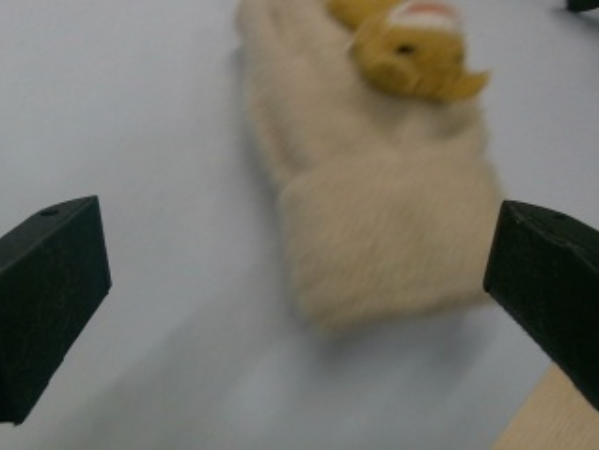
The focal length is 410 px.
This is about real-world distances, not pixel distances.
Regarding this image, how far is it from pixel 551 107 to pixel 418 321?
0.487 ft

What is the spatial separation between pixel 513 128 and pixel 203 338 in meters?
0.184

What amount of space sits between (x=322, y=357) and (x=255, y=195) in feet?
0.230

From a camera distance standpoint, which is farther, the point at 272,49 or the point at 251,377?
the point at 272,49

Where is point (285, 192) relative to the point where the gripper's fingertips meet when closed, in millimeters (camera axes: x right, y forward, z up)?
(-7, 30, 18)

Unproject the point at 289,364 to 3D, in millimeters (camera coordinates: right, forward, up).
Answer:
(-4, 144, -50)

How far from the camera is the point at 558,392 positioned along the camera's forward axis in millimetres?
162

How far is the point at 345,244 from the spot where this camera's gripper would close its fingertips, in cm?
2.4

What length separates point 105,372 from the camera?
0.131m

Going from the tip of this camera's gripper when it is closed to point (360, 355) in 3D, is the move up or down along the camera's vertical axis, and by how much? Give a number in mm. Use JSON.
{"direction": "down", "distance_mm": 41}

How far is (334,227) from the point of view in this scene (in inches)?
5.35

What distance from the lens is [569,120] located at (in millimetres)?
223

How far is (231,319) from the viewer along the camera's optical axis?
147 mm

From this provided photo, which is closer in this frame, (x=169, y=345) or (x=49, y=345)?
(x=49, y=345)

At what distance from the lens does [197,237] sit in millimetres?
158

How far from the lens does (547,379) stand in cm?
16.2

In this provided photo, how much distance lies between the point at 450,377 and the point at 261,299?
75 mm

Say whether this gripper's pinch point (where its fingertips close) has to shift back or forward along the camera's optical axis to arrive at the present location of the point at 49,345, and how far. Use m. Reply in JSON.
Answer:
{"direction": "back", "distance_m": 0.048}

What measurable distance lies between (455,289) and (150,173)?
125 mm

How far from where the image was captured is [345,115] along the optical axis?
0.514 feet

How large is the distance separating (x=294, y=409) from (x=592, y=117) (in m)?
0.218

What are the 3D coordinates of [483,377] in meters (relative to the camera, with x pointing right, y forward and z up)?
(0.068, 0.155, -0.057)

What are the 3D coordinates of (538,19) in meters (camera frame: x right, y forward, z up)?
(0.146, 0.259, 0.126)

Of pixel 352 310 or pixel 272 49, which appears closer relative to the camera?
pixel 352 310

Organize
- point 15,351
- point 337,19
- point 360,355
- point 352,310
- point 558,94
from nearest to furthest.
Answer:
1. point 15,351
2. point 352,310
3. point 360,355
4. point 337,19
5. point 558,94

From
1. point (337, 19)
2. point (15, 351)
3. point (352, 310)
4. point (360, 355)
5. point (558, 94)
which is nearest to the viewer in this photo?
point (15, 351)

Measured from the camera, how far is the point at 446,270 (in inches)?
5.32
